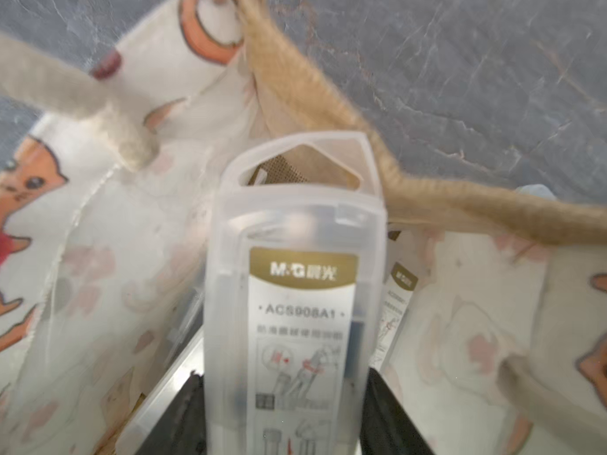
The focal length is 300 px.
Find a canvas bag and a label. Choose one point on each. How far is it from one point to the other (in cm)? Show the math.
Canvas bag: pixel (10, 428), depth ~ 10.2 cm
Label: pixel (300, 283), depth ~ 6.4 cm
Difference in the image plane ~ 11.2 cm
Depth difference = 10.2 - 6.4 = 3.8 cm
Straight-line distance = sqrt(difference in the image plane**2 + depth difference**2) = sqrt(11.2**2 + 3.8**2) = 11.8 cm
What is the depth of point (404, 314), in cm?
16.1
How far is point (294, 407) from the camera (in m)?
0.072
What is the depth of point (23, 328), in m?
0.094
